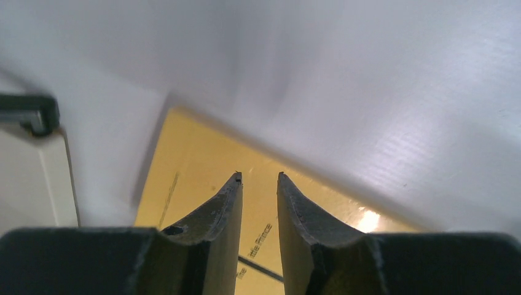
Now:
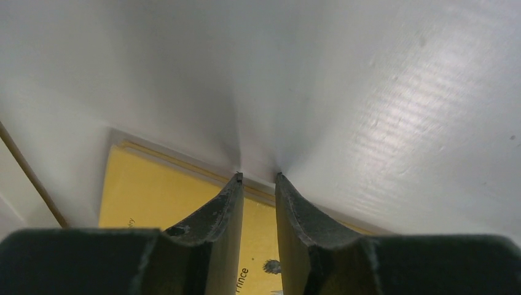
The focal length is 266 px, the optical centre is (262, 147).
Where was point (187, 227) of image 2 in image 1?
on the gripper
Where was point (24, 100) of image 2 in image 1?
[95, 139]
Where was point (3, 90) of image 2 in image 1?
[83, 131]
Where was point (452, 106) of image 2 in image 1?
[371, 164]
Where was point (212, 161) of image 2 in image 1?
hidden
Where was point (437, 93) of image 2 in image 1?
[363, 157]
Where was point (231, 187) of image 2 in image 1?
on the gripper
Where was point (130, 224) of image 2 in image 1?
hidden
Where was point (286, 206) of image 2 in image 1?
on the gripper
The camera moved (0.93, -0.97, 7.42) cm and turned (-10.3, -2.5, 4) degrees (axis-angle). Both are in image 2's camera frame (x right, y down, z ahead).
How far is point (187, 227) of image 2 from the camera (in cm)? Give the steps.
Same point in image 1: it moves with the camera, so can't triangulate
Estimated depth ≈ 7.5 cm
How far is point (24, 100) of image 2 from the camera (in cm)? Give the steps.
Same point in image 1: (95, 139)
Lens distortion: small
With the camera's turn undone = (95, 139) rotated by (10.3, 2.5, -4) degrees = (106, 103)
Shift in x = 106 - 24 = 82 px
Pixels from centre = 106 - 262 = -156 px
Depth = (focal length * move right - pixels from centre * move ahead) / shift = (266 * 0.93 - (-156) * 7.42) / 82 = (247.38 - (-1157.52)) / 82 = 1404.9 / 82 = 17.1 cm
